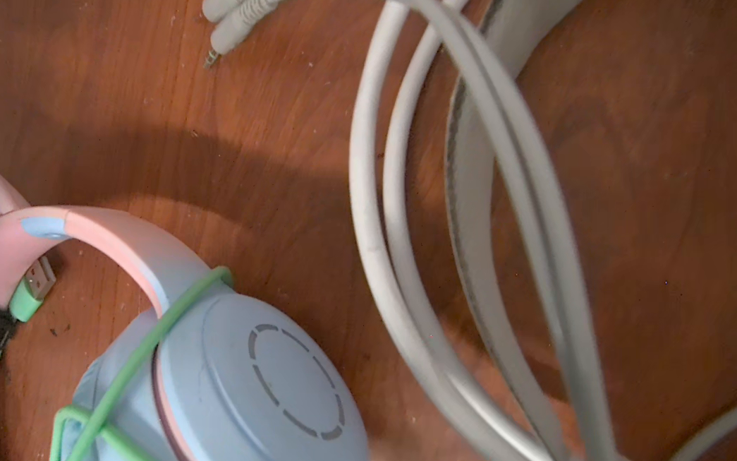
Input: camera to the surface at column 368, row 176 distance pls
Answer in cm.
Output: 13 cm
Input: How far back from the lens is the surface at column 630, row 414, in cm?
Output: 15 cm
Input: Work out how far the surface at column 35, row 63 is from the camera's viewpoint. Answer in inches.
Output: 7 in
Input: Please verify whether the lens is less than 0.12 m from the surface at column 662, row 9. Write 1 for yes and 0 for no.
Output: 0
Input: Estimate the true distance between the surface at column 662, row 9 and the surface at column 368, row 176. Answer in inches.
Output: 4 in
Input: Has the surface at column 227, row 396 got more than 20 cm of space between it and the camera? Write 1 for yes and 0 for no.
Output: 0
